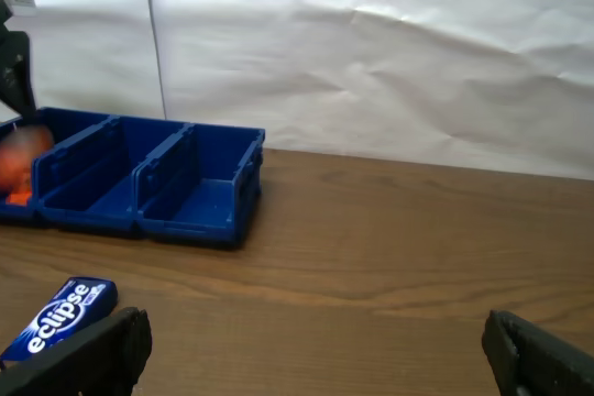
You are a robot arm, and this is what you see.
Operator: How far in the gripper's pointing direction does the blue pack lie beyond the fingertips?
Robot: 5.0 inches
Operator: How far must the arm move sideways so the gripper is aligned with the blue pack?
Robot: left: 7.2 inches
